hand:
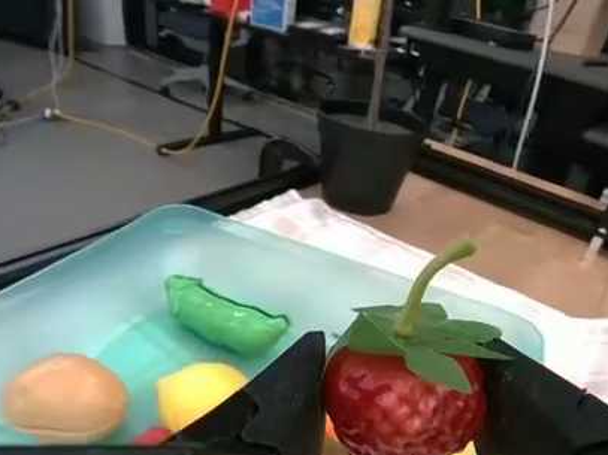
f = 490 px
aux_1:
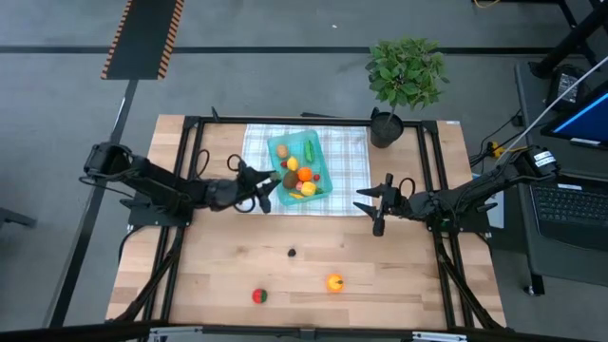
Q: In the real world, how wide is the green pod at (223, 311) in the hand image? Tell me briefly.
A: 2.9 cm or so.
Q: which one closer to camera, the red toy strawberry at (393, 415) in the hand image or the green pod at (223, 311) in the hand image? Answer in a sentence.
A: That would be the red toy strawberry.
